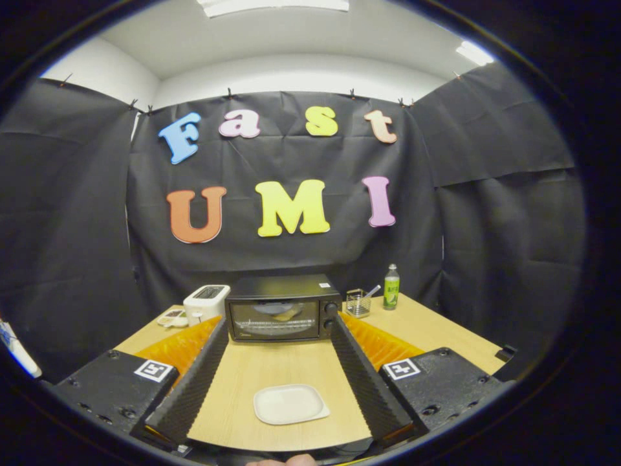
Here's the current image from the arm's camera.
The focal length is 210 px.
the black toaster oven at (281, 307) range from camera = 52.0 cm
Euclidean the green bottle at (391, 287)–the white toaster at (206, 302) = 65.0 cm
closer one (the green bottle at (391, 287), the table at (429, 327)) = the table
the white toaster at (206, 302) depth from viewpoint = 53.8 cm
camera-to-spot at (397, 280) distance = 74.9 cm
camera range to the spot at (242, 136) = 97.7 cm
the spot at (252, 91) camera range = 102.2 cm
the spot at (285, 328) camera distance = 55.8 cm
